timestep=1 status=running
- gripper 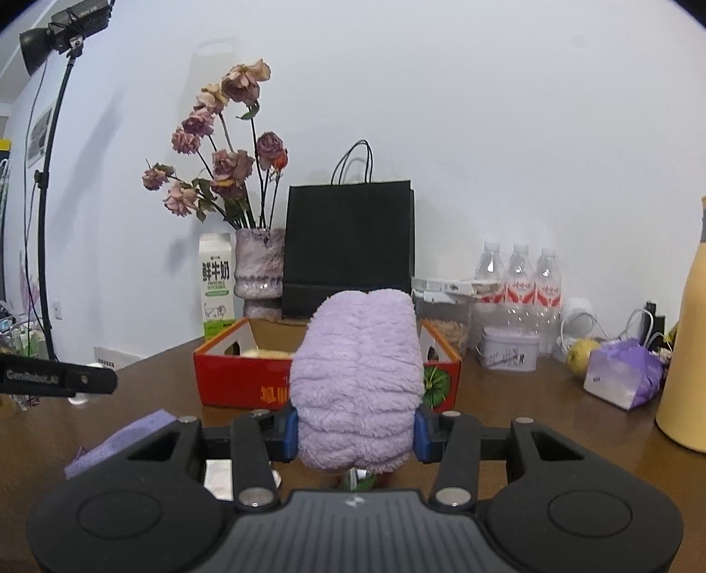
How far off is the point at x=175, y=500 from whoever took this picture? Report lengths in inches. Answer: 1.8 inches
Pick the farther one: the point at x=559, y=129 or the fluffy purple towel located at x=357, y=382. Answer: the point at x=559, y=129
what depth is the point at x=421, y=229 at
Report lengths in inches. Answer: 27.3 inches
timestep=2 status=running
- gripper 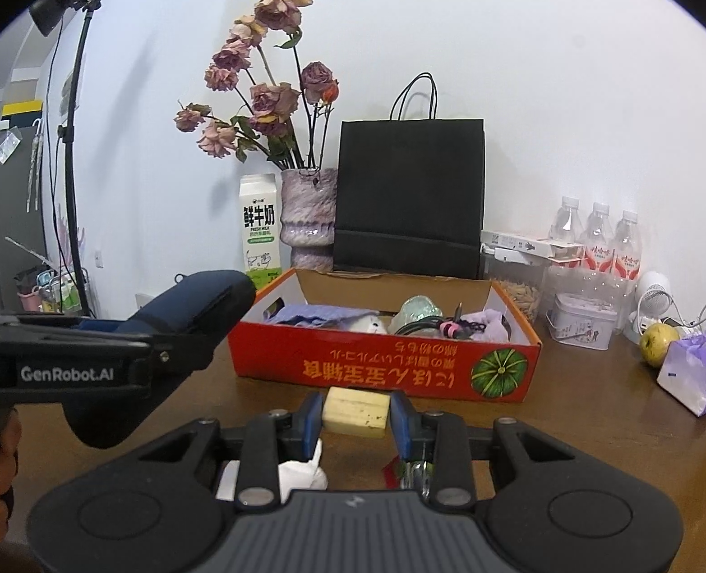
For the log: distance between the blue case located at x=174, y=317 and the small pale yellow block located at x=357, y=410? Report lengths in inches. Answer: 4.3 inches
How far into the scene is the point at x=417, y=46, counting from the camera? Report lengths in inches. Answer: 21.1 inches
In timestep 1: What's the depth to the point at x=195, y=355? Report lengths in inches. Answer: 14.7 inches
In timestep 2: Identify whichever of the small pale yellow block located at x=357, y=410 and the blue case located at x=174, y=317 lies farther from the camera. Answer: the blue case
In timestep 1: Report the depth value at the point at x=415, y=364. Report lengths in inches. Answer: 4.7 inches
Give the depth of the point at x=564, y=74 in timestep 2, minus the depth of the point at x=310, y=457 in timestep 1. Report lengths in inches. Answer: 12.8 inches
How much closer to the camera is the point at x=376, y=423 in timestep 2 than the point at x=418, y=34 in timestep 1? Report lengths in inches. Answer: 20.5 inches
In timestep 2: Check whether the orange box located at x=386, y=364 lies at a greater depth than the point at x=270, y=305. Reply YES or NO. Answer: NO
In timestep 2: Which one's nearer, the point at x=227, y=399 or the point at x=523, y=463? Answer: the point at x=523, y=463
